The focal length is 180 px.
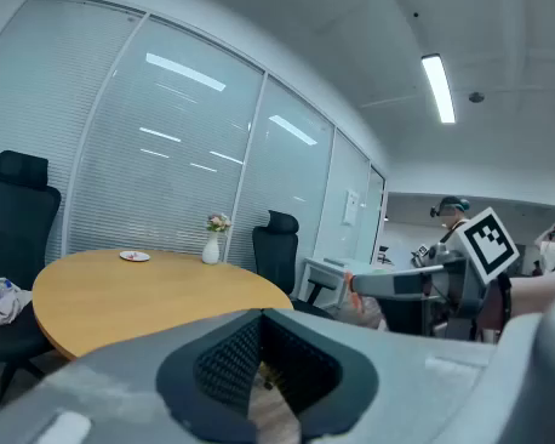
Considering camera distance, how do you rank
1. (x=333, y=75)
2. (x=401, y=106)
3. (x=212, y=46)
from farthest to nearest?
1. (x=401, y=106)
2. (x=333, y=75)
3. (x=212, y=46)

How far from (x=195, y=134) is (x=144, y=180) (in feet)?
1.503

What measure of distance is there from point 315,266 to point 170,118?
180.8 centimetres

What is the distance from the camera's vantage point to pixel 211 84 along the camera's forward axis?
107.5 centimetres

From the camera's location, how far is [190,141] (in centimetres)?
106.4

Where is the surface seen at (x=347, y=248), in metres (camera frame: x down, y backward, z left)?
(0.372, -2.550, -0.991)

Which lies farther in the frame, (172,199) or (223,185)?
(223,185)

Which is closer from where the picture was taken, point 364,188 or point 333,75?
point 333,75

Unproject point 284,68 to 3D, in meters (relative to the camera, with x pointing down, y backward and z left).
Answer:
(-1.509, -1.481, -0.107)

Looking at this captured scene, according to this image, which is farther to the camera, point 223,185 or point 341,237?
point 341,237

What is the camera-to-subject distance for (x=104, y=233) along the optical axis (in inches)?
31.57

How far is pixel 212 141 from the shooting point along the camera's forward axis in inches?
45.66

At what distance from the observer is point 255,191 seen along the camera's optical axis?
1.434 metres

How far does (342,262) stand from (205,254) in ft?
4.578

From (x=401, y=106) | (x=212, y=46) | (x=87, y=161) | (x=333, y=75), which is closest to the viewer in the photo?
(x=87, y=161)

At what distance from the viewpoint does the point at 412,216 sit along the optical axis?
11.411 feet

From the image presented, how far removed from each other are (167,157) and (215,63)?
83.5cm

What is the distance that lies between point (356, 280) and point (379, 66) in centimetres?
320.8

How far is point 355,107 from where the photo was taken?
2.374 metres

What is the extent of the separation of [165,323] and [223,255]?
3.028 ft

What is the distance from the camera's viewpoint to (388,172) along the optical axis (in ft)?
11.237

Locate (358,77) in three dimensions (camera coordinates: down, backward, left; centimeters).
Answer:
(-218.0, -226.2, -129.7)

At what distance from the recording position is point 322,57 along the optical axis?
5.957 ft
